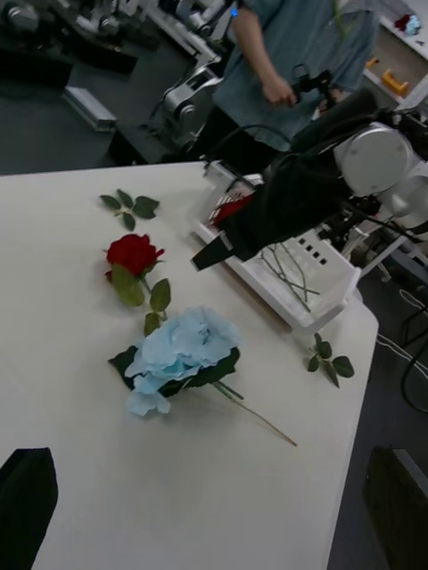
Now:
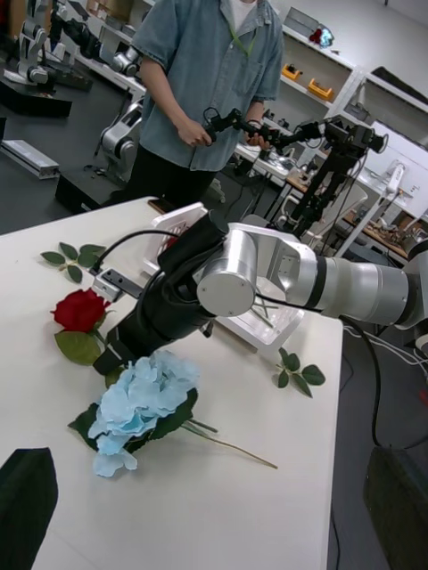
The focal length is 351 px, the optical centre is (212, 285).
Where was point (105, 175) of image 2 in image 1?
[159, 137]
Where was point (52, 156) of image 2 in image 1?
[111, 109]
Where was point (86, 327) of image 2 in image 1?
[136, 271]
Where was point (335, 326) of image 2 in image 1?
[371, 324]
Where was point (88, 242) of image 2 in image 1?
[144, 194]
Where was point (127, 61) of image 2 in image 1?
[203, 22]
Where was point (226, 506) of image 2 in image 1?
[244, 469]
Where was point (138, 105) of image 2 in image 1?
[206, 69]
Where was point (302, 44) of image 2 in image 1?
[385, 30]
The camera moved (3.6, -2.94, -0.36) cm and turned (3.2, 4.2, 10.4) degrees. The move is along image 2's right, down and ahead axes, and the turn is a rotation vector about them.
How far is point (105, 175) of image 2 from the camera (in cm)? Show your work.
In image 1: (159, 137)
Lens distortion: small
With the camera's turn undone = (159, 137) rotated by (-3.2, -4.2, -10.4) degrees = (110, 171)
Parallax in x = 110 - 105 = 5 px, too small to triangulate
Depth by eye ~ 256.2 cm
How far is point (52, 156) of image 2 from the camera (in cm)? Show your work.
In image 1: (111, 109)
Lens distortion: small
With the camera's turn undone = (111, 109) rotated by (-3.2, -4.2, -10.4) degrees = (57, 152)
Parallax in x = 57 - 52 = 5 px, too small to triangulate
Depth by eye ~ 284.8 cm
